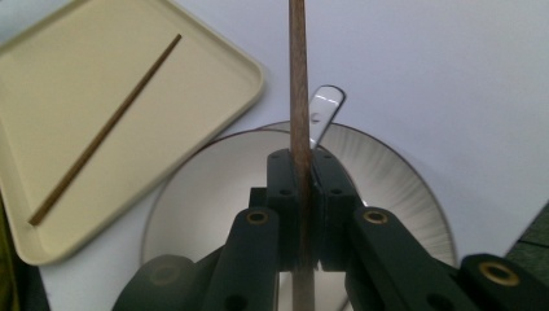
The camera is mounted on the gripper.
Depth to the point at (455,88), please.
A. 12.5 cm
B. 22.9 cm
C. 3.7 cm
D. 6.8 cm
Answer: B. 22.9 cm
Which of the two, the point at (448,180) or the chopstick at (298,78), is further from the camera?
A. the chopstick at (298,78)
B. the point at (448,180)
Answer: B. the point at (448,180)
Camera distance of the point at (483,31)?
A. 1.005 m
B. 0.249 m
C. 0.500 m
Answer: B. 0.249 m
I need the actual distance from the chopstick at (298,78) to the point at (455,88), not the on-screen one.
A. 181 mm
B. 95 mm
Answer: A. 181 mm
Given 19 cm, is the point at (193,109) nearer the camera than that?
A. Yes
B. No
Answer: B. No
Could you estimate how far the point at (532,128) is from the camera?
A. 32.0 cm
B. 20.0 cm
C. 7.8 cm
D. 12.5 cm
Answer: B. 20.0 cm
